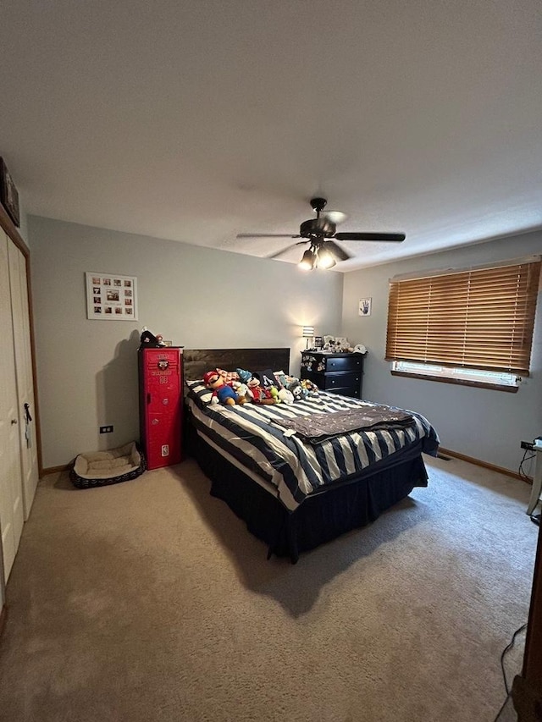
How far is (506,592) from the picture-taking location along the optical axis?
1.77 m

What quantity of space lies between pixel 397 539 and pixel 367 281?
11.9 feet

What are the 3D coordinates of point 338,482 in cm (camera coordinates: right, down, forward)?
(48, 86, 211)

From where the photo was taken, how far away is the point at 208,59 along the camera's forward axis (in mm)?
1155

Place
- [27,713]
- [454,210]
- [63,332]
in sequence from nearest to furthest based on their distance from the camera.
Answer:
[27,713]
[454,210]
[63,332]

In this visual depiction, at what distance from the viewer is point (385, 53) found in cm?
111

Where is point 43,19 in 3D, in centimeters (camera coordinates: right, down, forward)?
(-78, -117, 102)

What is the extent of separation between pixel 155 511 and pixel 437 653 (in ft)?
6.75

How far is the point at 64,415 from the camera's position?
10.2 feet

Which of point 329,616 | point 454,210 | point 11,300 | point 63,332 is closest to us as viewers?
point 329,616

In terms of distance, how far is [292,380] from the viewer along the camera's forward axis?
3.87 metres

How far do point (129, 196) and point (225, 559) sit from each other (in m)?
2.79

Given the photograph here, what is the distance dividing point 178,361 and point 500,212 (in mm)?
3327

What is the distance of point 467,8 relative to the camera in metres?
0.95

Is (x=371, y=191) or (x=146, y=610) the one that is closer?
(x=146, y=610)

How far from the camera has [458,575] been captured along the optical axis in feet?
6.19

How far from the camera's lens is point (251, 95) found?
133 cm

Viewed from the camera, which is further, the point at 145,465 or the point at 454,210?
the point at 145,465

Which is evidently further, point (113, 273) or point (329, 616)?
point (113, 273)

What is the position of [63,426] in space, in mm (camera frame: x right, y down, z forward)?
(-2165, 682, 3102)

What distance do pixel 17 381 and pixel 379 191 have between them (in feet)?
9.87

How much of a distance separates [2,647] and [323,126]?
297cm

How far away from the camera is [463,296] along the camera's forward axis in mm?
3551
